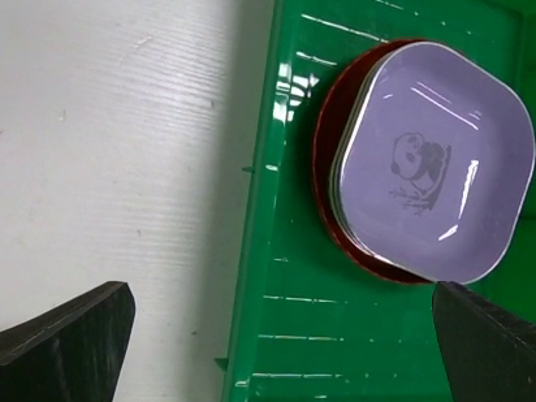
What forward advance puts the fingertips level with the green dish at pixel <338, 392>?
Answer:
64 millimetres
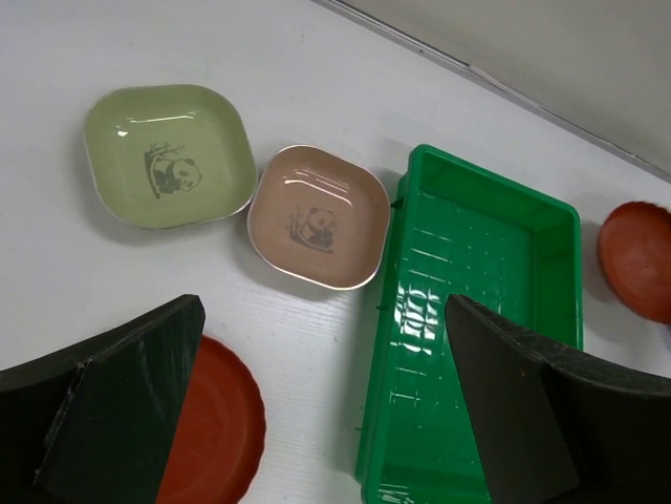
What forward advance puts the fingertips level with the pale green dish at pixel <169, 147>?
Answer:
266 millimetres
